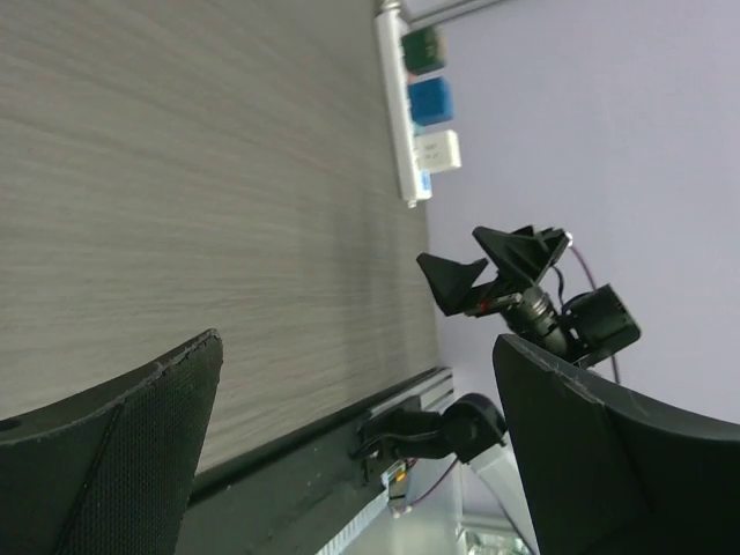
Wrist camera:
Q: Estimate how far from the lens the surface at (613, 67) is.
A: 787 millimetres.
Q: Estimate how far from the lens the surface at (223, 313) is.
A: 369 millimetres.
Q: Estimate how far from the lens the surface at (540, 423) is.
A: 108 millimetres.
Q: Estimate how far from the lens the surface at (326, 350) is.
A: 506 millimetres.
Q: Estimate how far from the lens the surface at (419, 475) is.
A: 714 millimetres.
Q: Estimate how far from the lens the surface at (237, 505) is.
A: 359 millimetres.
